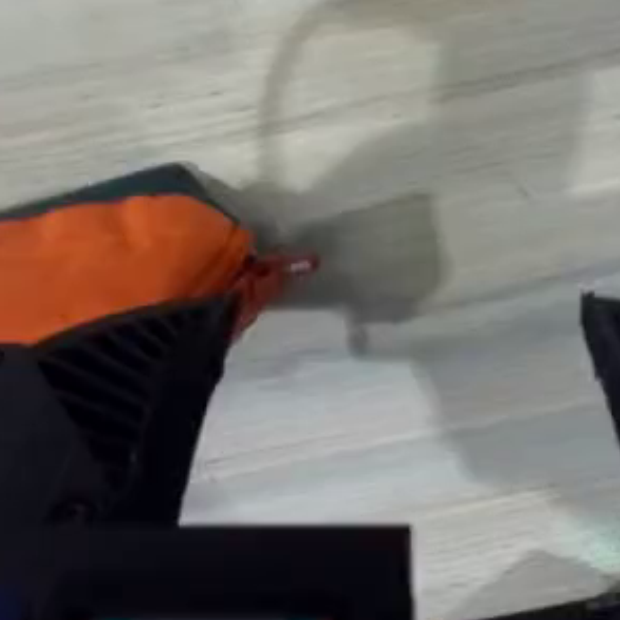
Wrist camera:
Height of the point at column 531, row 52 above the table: 0.0 in
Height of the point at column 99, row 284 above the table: 2.4 in
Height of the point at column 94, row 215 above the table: 1.2 in
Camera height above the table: 12.8 in
